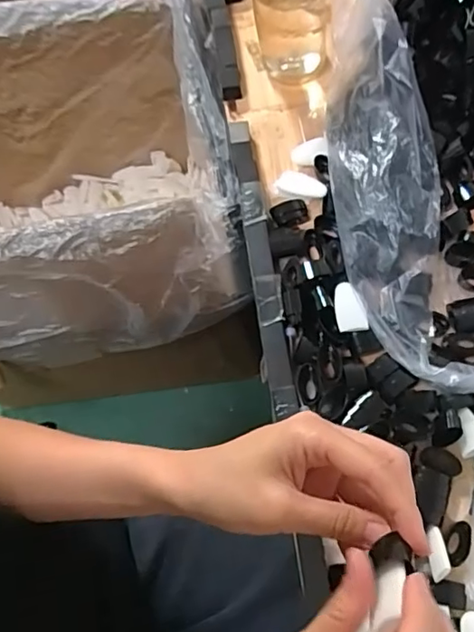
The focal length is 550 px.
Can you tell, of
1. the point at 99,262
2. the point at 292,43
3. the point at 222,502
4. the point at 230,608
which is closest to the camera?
the point at 222,502

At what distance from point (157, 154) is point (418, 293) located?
2.364ft

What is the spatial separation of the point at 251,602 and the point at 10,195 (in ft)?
3.145

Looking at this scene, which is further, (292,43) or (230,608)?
(292,43)

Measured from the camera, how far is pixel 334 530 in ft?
0.870

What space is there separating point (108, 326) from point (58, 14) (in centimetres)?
39.5

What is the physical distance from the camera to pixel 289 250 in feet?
1.646

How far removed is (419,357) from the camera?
0.428 meters

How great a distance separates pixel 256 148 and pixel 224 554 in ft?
1.270

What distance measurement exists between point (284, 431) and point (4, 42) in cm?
71.1

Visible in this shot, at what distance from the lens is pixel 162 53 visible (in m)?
0.801

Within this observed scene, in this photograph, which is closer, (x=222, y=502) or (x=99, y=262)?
(x=222, y=502)

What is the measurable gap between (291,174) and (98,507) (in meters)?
0.344

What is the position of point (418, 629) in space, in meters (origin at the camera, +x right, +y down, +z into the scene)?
(0.074, 0.127, 0.205)

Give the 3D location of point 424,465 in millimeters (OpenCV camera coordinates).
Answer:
(156, 124, 423)

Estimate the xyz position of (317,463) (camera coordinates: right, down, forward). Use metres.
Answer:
(0.044, 0.077, 0.275)

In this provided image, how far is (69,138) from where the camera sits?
1.028 metres

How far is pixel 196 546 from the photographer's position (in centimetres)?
47.1

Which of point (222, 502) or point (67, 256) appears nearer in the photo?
point (222, 502)

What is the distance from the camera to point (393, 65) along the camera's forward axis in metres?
0.440

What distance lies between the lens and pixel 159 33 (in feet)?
2.456

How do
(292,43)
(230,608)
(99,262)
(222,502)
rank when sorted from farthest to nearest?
1. (99,262)
2. (292,43)
3. (230,608)
4. (222,502)

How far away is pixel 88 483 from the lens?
33.9 centimetres
